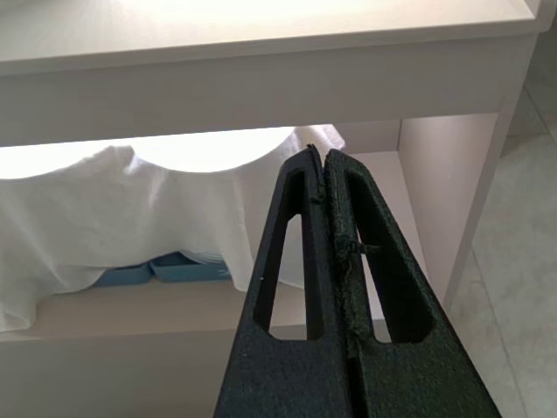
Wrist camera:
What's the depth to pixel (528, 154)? Approximately 1517 mm.
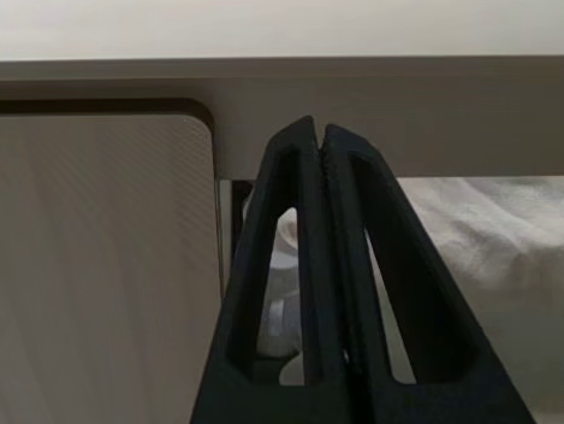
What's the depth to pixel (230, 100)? Approximately 472 mm.
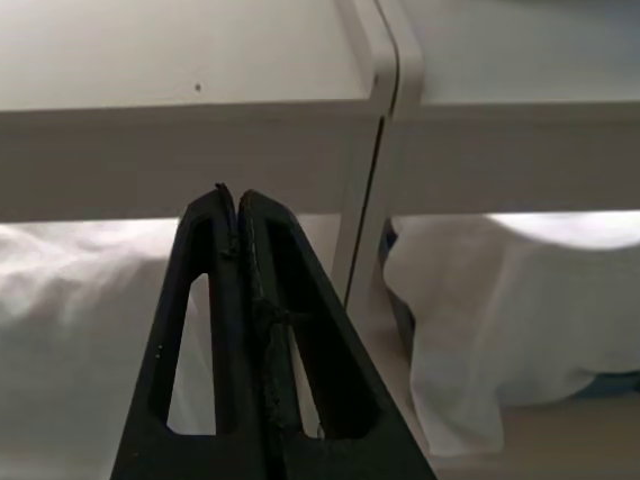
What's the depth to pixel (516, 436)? Approximately 892 mm.
